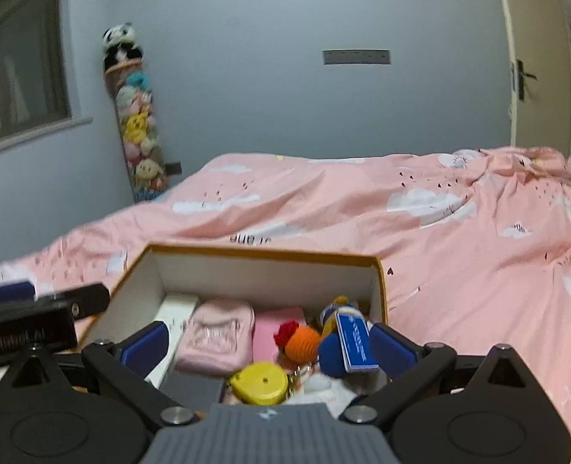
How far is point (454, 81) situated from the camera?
158.3 centimetres

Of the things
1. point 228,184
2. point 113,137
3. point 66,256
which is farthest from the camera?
point 113,137

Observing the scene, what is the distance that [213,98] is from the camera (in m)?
1.88

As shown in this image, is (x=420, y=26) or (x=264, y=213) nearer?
(x=264, y=213)

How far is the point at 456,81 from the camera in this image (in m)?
1.58

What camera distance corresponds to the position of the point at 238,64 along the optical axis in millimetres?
1767

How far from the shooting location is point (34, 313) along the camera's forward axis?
0.10m

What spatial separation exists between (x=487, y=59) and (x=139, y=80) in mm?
2246

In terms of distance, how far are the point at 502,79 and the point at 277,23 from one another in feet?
4.78

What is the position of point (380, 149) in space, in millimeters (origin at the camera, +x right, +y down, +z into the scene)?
(605, -528, 1881)

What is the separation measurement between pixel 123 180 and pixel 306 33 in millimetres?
1533

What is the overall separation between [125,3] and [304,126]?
5.322 feet

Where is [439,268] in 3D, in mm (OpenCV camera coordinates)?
(249, 56, 460)

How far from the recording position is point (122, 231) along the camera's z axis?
2.019 ft

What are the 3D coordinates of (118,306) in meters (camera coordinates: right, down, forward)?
(-0.191, 0.084, 0.317)

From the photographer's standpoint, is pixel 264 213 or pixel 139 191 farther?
pixel 139 191

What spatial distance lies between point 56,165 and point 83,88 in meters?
0.56

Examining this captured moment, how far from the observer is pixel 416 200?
0.65m

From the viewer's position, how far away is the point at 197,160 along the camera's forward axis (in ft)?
6.83

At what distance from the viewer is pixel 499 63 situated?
142.3 cm

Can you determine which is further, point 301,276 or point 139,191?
point 139,191

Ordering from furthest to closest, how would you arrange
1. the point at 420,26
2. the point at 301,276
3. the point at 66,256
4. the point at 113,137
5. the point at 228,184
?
1. the point at 113,137
2. the point at 420,26
3. the point at 228,184
4. the point at 66,256
5. the point at 301,276

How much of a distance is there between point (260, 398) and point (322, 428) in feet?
0.84
